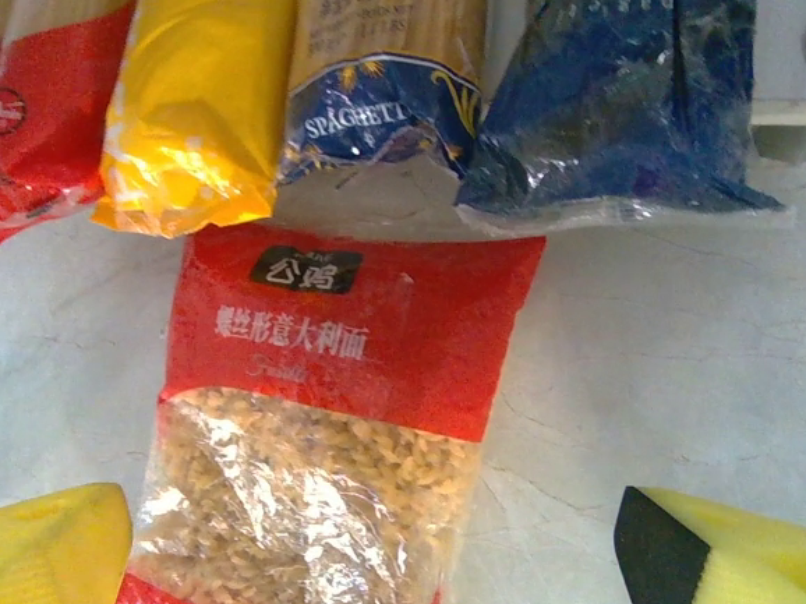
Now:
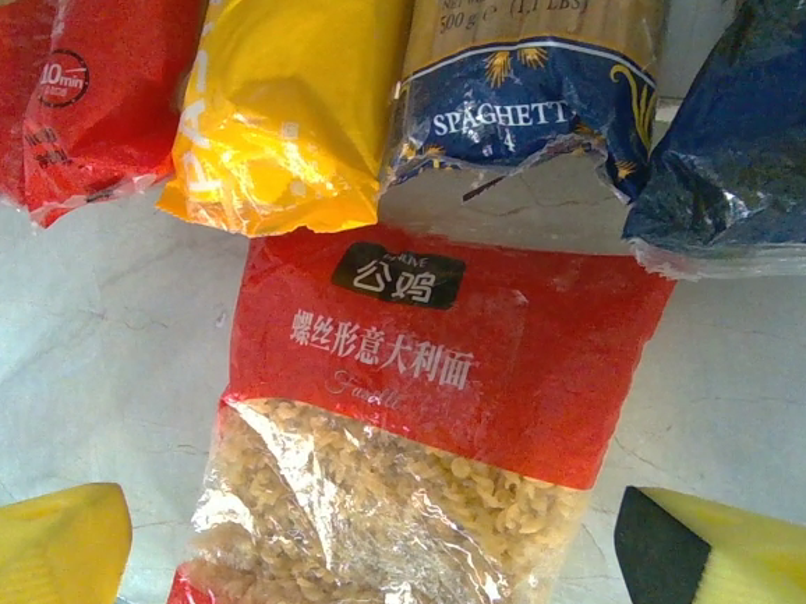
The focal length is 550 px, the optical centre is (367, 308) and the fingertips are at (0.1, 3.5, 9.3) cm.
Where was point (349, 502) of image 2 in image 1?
[271, 474]
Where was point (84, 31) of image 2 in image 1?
[21, 72]
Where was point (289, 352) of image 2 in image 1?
[214, 344]
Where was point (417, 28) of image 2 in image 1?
[295, 57]
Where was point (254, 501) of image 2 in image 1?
[191, 489]
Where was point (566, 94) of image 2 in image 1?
[401, 96]
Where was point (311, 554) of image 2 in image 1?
[244, 532]
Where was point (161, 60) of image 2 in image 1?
[89, 93]
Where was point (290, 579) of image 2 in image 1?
[226, 559]
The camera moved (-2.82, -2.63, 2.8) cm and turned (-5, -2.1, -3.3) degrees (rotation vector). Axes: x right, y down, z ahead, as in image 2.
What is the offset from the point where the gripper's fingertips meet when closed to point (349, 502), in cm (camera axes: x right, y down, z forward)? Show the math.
Same point in image 1: (271, 474)
Lens distortion: small
Corrected for the turn = (271, 474) rotated by (5, 2.1, 3.3) degrees = (286, 417)
Disparity in y = 417 - 502 = -85 px
Pixels from centre = 417 - 308 = 109 px
Depth = (focal length * move down - pixels from centre * move ahead) / disparity = (550 * (-2.63) - 109 * 2.8) / (-85) = (-1446.5 - 305.2) / (-85) = -1751.7 / (-85) = 20.6 cm
Right of the camera = (x - centre x) * depth / focal length = (349 - 367) * 20.6 / 550 = -0.7 cm
Down from the camera = (y - centre y) * depth / focal length = (502 - 308) * 20.6 / 550 = 7.3 cm
Offset = (right, down, depth) - fingertips = (-0.7, 7.3, 20.6) - (0.1, 3.5, 9.3) = (-0.8, 3.8, 11.3) cm
Between the fingers? no
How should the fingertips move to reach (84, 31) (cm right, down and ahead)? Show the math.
Same point in image 1: (21, 72)
Lens distortion: small
Corrected for the turn = (21, 72) rotated by (5, 2.1, 3.3) degrees = (50, -1)
Disparity in x = 50 - 84 = -34 px
Pixels from centre = 50 - 367 = -317 px
Depth = (focal length * move right - pixels from centre * move ahead) / disparity = (550 * (-2.82) - (-317) * 2.8) / (-34) = (-1551 - (-887.6)) / (-34) = -663.4 / (-34) = 19.5 cm
Right of the camera ~ -10.2 cm
Down from the camera ~ -10.0 cm
Offset = (right, down, depth) - fingertips = (-10.2, -10.0, 19.5) - (0.1, 3.5, 9.3) = (-10.3, -13.5, 10.2) cm
Between the fingers? no
